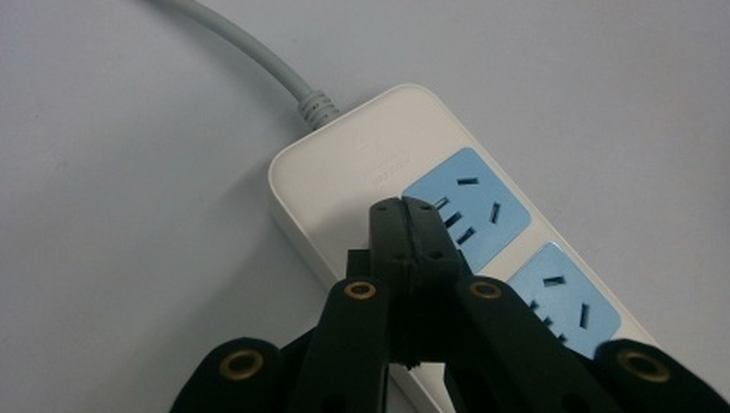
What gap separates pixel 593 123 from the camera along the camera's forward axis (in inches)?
7.50

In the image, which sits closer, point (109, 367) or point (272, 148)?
point (109, 367)

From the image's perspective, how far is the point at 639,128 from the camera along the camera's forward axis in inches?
7.73

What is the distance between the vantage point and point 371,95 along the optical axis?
167 millimetres

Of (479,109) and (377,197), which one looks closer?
(377,197)

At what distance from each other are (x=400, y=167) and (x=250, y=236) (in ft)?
0.193

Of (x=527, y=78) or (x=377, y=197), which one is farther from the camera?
(x=527, y=78)

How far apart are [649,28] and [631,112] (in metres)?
0.074

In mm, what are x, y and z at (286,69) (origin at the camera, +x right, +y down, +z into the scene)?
(-30, -53, 143)

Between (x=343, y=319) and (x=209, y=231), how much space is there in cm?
8.6

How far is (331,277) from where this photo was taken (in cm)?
11.2

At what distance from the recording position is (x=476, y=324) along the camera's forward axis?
0.210 ft

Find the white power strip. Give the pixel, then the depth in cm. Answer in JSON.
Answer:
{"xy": [362, 172], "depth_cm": 11.9}

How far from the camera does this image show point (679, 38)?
0.231 meters

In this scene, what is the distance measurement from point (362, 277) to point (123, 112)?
0.402 ft

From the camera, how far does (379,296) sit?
70 millimetres

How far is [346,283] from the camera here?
0.074 metres

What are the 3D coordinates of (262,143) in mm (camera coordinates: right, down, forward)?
(-41, -25, 148)
